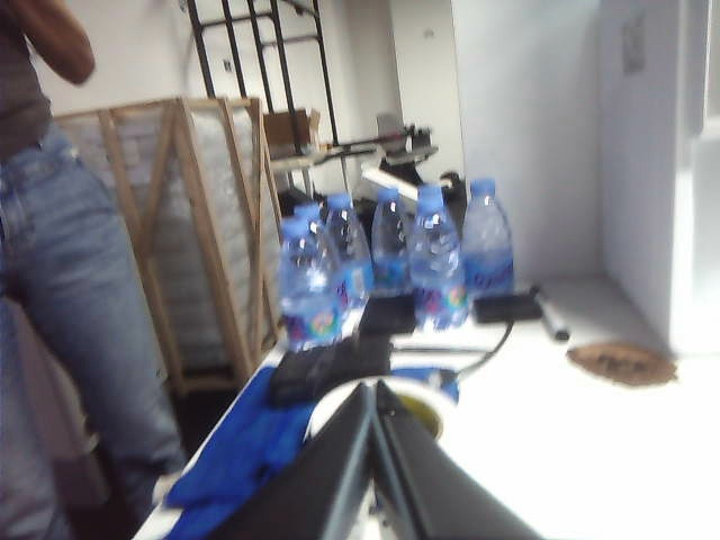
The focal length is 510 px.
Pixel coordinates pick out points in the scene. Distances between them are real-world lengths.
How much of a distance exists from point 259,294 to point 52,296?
1537 millimetres

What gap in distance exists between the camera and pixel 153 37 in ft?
10.644

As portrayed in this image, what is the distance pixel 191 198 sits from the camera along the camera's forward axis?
212.2 cm

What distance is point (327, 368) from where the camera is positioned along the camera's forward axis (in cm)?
48.4

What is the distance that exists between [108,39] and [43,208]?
255.4 centimetres

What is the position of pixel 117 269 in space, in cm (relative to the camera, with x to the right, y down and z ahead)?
(-43.8, -0.4, 89.2)

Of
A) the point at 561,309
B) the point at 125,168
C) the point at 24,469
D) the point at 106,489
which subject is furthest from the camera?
the point at 125,168

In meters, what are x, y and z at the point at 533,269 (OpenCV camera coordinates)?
(0.245, -0.003, 0.762)

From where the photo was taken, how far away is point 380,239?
2.431ft

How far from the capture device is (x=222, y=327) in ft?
7.318

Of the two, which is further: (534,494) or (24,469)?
(24,469)

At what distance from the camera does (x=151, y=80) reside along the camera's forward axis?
10.402ft

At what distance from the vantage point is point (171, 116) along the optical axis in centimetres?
201.9

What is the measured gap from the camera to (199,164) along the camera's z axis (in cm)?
208.9

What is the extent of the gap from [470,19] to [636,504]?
58.3 centimetres

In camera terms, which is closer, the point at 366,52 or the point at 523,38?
the point at 523,38

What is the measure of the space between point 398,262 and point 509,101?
265 millimetres

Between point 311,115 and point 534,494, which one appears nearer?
point 534,494

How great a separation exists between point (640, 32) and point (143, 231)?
7.033 feet

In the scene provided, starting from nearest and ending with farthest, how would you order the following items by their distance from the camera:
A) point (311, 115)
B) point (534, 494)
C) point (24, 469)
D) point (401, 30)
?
point (534, 494), point (24, 469), point (311, 115), point (401, 30)

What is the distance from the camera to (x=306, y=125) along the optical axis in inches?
166.07

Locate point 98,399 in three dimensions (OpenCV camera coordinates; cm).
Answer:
(-49.2, 23.3, 93.2)

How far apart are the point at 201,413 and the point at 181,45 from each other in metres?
2.648
